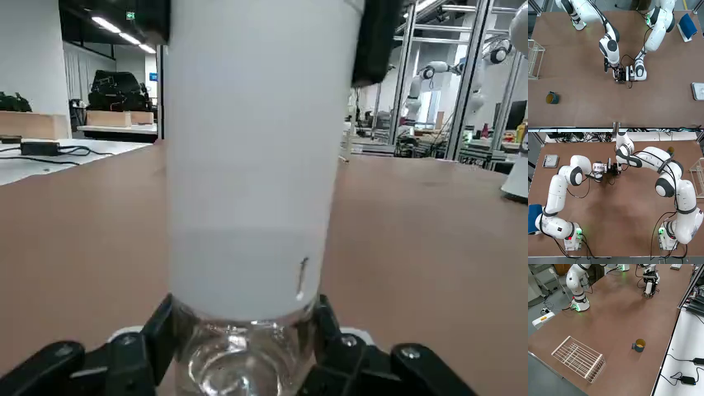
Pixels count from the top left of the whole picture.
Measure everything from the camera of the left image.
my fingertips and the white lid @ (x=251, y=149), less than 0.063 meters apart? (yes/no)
no

